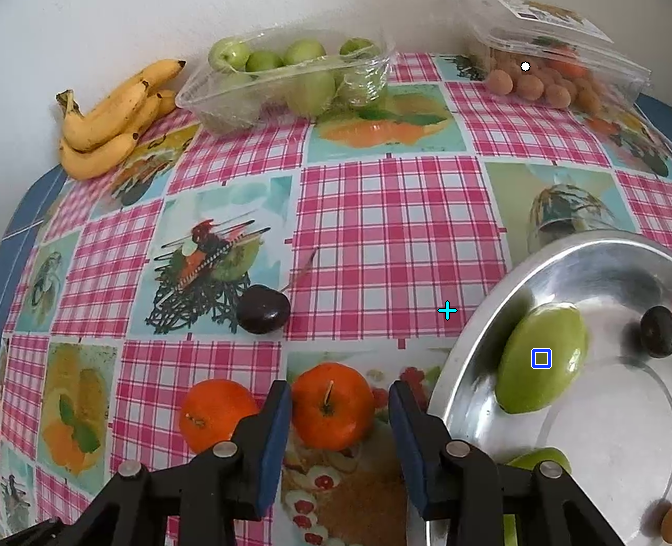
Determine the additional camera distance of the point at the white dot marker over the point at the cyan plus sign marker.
That's about 0.070m.

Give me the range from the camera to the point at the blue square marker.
I'd estimate 0.105m.

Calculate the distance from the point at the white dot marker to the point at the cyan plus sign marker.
roughly 0.272m

